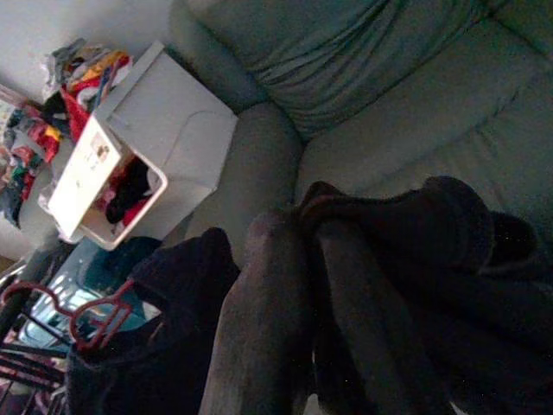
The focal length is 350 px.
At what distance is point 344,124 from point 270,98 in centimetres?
23.3

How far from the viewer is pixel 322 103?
83.8 centimetres

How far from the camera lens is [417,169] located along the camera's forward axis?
0.585 m

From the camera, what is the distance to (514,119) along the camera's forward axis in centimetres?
49.4

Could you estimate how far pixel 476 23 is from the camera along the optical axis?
2.280 ft

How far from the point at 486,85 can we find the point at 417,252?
2.005ft

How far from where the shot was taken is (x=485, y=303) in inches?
3.82

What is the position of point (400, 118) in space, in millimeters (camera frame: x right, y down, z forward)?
(243, -174, 686)

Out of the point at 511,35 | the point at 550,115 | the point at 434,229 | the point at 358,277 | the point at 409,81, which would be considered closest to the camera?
the point at 358,277

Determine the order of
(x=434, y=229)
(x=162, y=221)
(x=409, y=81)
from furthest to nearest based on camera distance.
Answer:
(x=162, y=221) → (x=409, y=81) → (x=434, y=229)

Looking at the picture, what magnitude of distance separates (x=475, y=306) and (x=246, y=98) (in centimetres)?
94.2

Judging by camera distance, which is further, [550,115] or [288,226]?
[550,115]

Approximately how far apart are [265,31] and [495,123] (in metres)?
0.533

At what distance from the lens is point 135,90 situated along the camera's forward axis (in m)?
0.774

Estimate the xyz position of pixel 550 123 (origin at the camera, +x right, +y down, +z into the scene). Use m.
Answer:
(0.355, -0.109, 0.447)

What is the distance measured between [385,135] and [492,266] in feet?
2.061

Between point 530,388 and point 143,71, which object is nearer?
point 530,388

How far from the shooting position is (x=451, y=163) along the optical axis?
532 mm

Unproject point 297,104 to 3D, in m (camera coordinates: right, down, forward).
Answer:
(0.050, -0.260, 0.881)

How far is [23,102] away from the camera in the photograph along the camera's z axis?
1.416 m

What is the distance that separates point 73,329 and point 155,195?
331 millimetres

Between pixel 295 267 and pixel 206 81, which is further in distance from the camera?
pixel 206 81

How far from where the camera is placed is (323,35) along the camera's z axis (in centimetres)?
76.3
